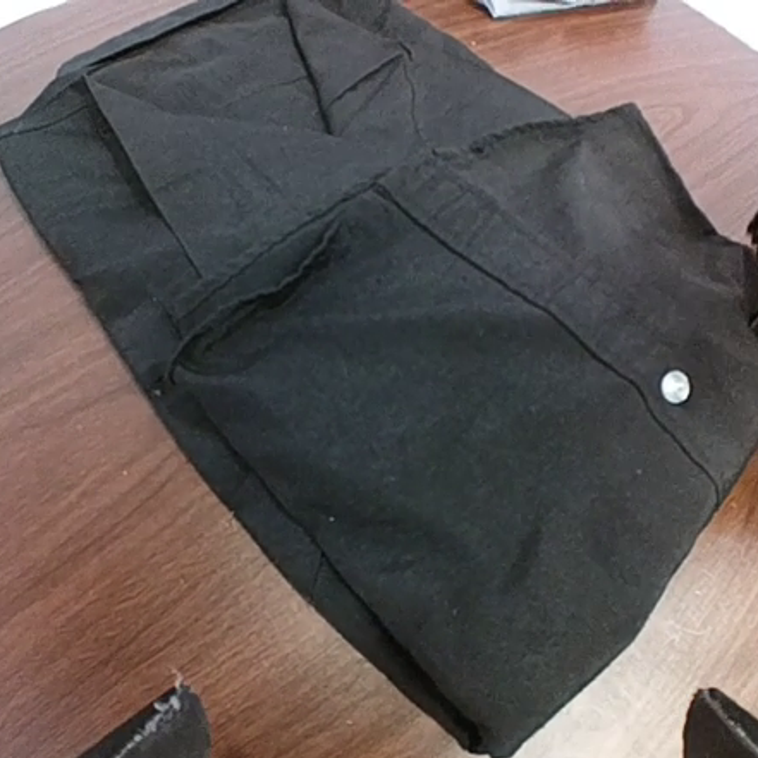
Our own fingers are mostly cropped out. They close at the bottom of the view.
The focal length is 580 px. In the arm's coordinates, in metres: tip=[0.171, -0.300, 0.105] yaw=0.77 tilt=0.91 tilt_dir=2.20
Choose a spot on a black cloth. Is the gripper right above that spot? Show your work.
Black cloth: at (403, 293)
Going straight down, the gripper lands at: (396, 716)
Error right in the picture ~ -0.005 m
Error up in the picture ~ 0.154 m
Picture right, in the arm's axes = (cos(yaw), sin(yaw)) = (cos(0.77), sin(0.77)) = (0.718, 0.696)
Picture up, in the arm's axes = (-sin(yaw), cos(yaw)) = (-0.696, 0.718)
Move = error right * picture right + error up * picture up = -0.005 * (0.718, 0.696) + 0.154 * (-0.696, 0.718) = (-0.111, 0.107) m
New position = tip + move = (0.171, -0.300) + (-0.111, 0.107) = (0.060, -0.193) m
Distance to move = sqrt((-0.111)**2 + 0.107**2) = 0.154 m
Lined up (within 0.02 m)? 0.154 >= 0.02, so no
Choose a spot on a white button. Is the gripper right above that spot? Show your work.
White button: at (674, 382)
Going straight down, the gripper lands at: (396, 716)
Error right in the picture ~ 0.106 m
Error up in the picture ~ 0.123 m
Picture right, in the arm's axes = (cos(yaw), sin(yaw)) = (cos(0.77), sin(0.77)) = (0.718, 0.696)
Picture up, in the arm's axes = (-sin(yaw), cos(yaw)) = (-0.696, 0.718)
Move = error right * picture right + error up * picture up = 0.106 * (0.718, 0.696) + 0.123 * (-0.696, 0.718) = (-0.009, 0.162) m
New position = tip + move = (0.171, -0.300) + (-0.009, 0.162) = (0.162, -0.138) m
Distance to move = sqrt((-0.009)**2 + 0.162**2) = 0.162 m
Lined up (within 0.02 m)? 0.162 >= 0.02, so no
